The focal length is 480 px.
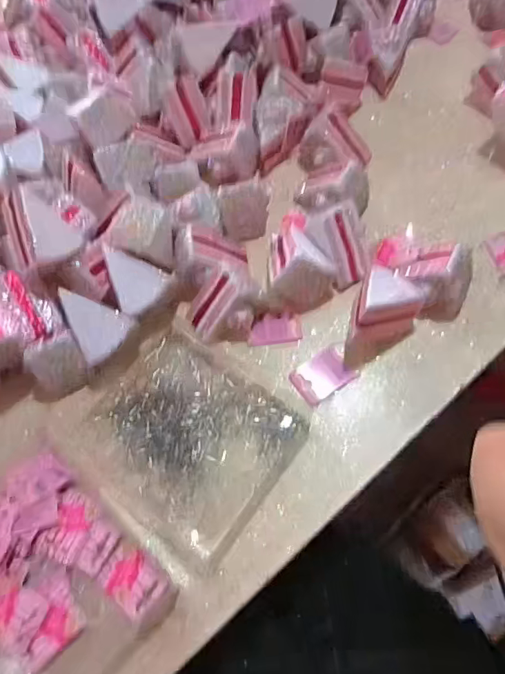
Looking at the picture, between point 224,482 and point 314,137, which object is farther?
point 314,137

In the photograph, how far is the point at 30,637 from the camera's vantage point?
1.380 feet

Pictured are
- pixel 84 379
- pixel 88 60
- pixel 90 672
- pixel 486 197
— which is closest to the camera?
pixel 90 672

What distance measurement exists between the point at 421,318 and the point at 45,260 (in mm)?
408

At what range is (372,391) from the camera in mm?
514

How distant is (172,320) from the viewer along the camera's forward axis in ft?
1.842

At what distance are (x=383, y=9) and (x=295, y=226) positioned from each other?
45.0 cm

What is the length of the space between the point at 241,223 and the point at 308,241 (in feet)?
0.316

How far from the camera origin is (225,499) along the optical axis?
0.473 metres

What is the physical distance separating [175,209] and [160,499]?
32.0 cm

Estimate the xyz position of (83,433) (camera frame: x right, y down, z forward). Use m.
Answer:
(-0.177, 0.100, 0.506)

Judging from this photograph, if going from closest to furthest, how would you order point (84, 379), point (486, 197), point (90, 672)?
1. point (90, 672)
2. point (84, 379)
3. point (486, 197)

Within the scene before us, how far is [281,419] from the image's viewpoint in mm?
500

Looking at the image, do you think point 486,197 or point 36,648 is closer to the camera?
point 36,648

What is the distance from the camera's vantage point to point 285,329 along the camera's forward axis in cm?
54.6

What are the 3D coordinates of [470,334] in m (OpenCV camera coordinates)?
(0.237, -0.003, 0.529)

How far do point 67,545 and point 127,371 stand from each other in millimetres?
182

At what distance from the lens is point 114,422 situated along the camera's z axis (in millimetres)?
511

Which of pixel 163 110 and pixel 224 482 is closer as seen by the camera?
pixel 224 482

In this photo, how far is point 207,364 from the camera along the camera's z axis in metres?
0.534

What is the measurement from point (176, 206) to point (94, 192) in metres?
0.102

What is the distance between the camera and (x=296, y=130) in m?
0.635

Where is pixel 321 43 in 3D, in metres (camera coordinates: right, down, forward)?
(0.097, -0.411, 0.679)
